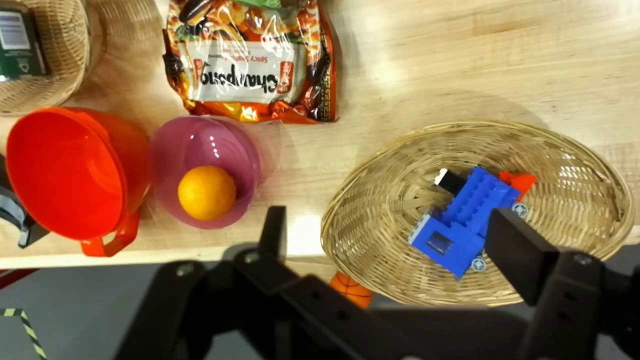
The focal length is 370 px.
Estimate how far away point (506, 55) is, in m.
0.315
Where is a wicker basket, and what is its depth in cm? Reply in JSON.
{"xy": [578, 198], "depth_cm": 29.8}
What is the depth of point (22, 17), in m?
0.371
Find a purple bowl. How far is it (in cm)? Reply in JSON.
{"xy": [196, 141], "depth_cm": 38.7}
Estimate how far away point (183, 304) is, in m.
0.091
